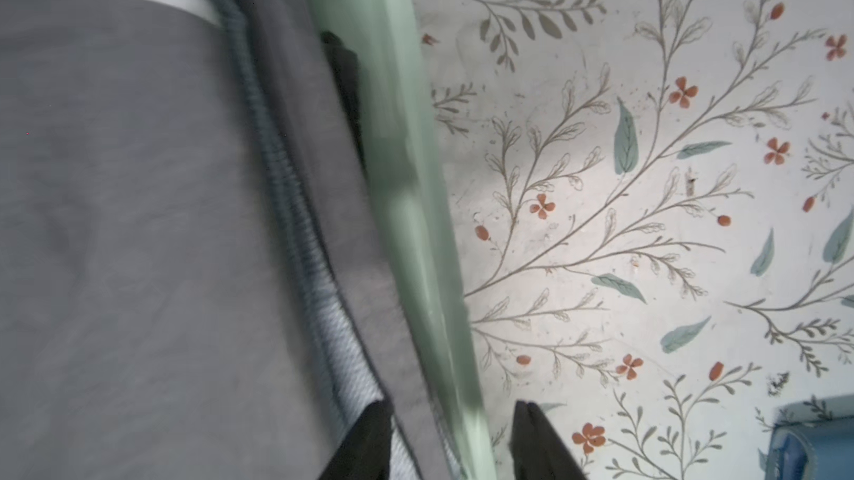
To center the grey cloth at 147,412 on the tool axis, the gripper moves 0.115 meters to the left and 0.029 meters down.
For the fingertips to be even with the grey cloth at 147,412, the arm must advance 0.023 meters.
